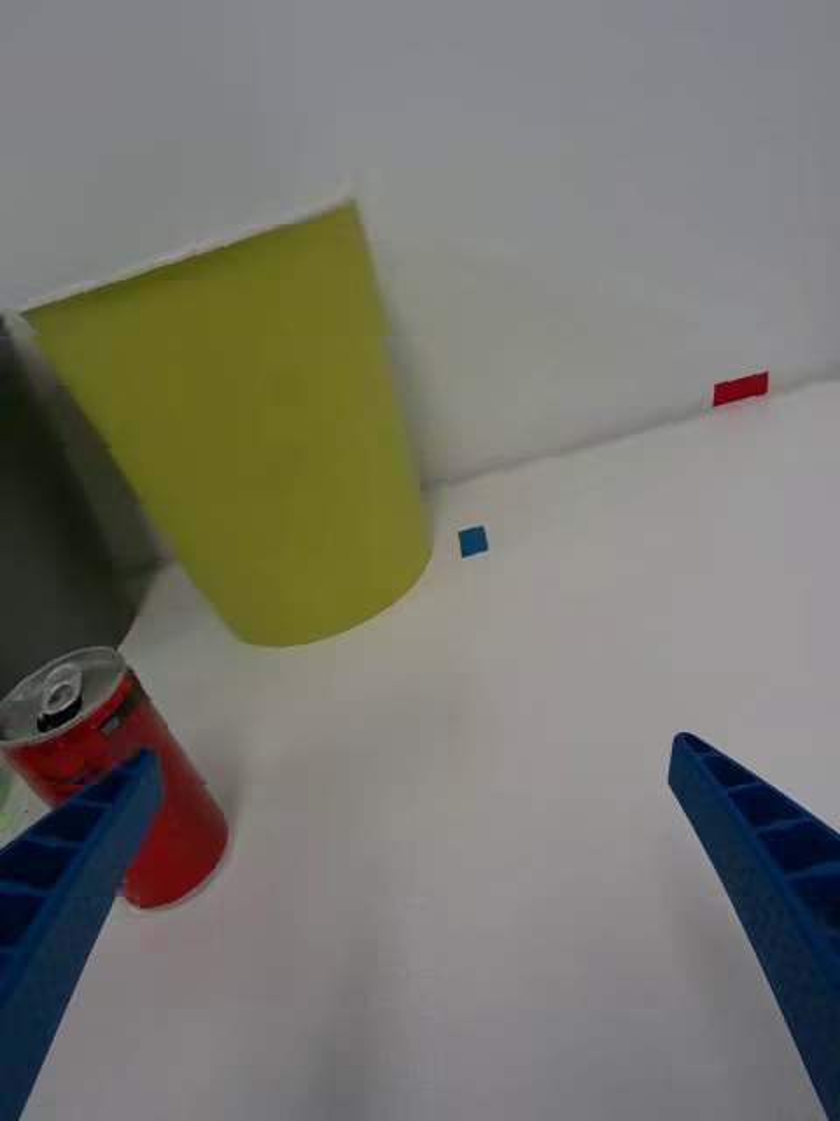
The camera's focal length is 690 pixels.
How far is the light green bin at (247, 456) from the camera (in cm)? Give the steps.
Actual span ~ 22.8 cm
Opposite edges: (188, 257), (318, 640)
Apparent span = sqrt((318 - 188)**2 + (640 - 257)**2) = 404 px
Distance = focal length * actual span / apparent span = 690 * 22.8 / 404 = 38.9 cm
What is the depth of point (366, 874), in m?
0.278
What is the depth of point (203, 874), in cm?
29.3
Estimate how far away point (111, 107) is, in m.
0.424
